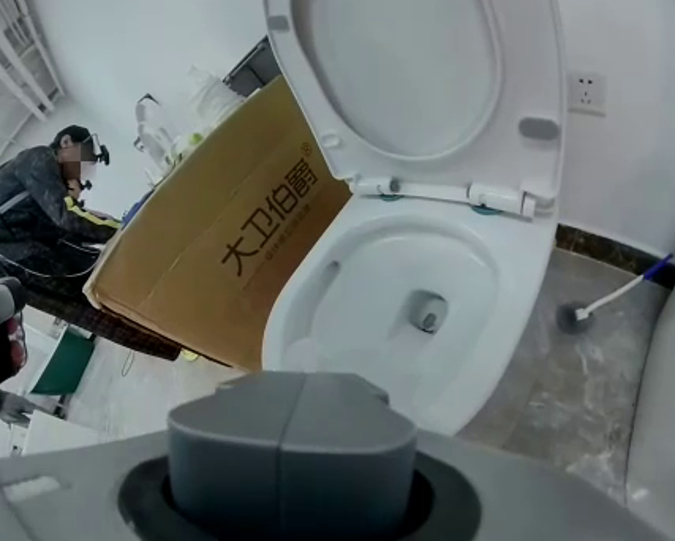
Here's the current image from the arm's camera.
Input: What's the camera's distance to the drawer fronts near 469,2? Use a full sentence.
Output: I don't see any drawer fronts in this image.
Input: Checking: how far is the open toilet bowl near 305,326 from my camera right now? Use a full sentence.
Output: The open toilet bowl near 305,326 sits 0.426 meters from the camera.
